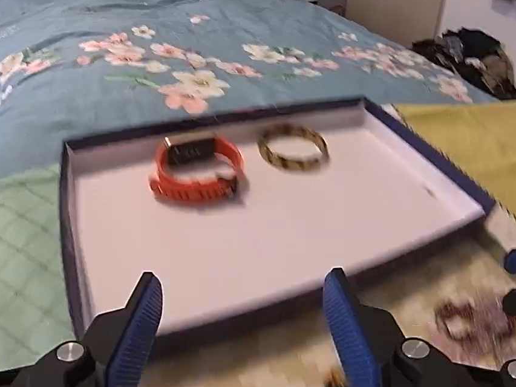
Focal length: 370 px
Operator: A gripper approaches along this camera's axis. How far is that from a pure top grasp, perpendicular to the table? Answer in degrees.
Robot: approximately 50°
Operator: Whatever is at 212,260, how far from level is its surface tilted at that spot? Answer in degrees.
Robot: approximately 1°
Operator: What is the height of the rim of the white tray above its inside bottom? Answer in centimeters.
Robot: approximately 2.4 centimeters
